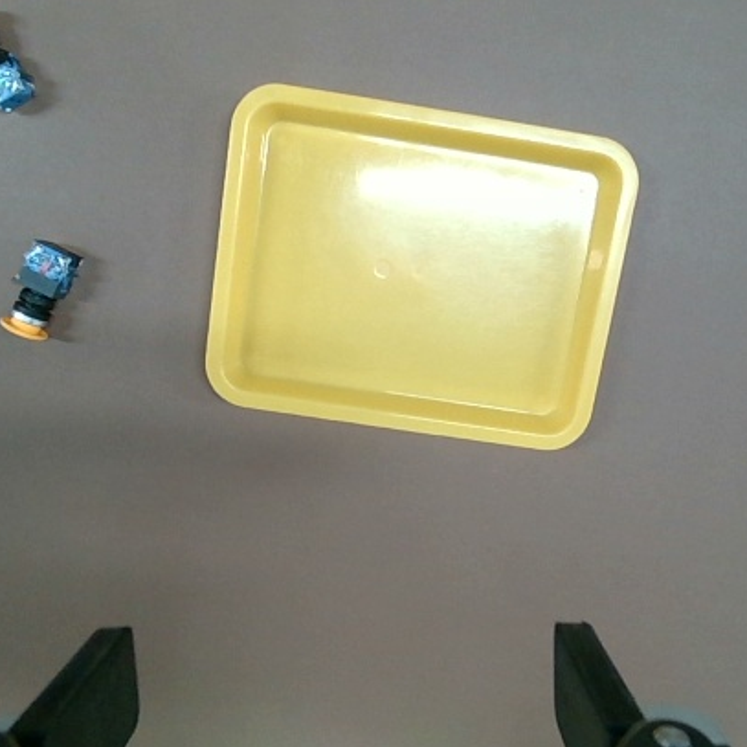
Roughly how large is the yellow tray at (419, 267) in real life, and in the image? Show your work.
True size ≈ 33.0 cm
Edges: (221, 239), (614, 301)
Size in pixels = √((614 − 221)² + (301 − 239)²) = 398 px
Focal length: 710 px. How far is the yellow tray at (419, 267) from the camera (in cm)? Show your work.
Depth = focal length × true size ÷ size in pixels = 710 × 33.0 ÷ 398 = 58.9 cm
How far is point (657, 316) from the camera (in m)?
0.622
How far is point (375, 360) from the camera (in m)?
0.629
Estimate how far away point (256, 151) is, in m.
0.584
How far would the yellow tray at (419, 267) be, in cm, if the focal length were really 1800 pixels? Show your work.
Depth = focal length × true size ÷ size in pixels = 1800 × 33.0 ÷ 398 = 149.2 cm
